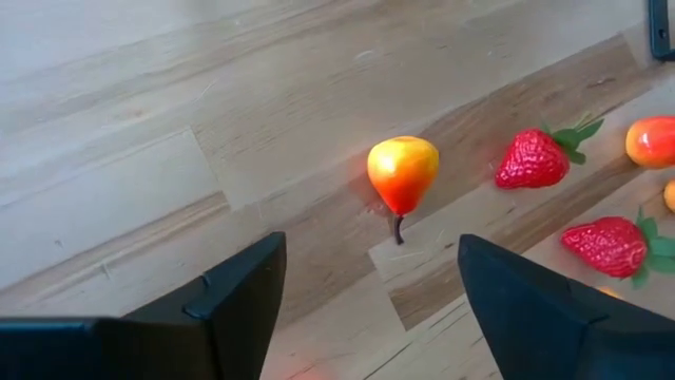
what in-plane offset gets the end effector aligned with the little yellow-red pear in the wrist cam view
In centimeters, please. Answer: Right 1.7 centimetres, then up 1.3 centimetres
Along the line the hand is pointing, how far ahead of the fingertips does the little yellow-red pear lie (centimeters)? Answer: 4.7 centimetres
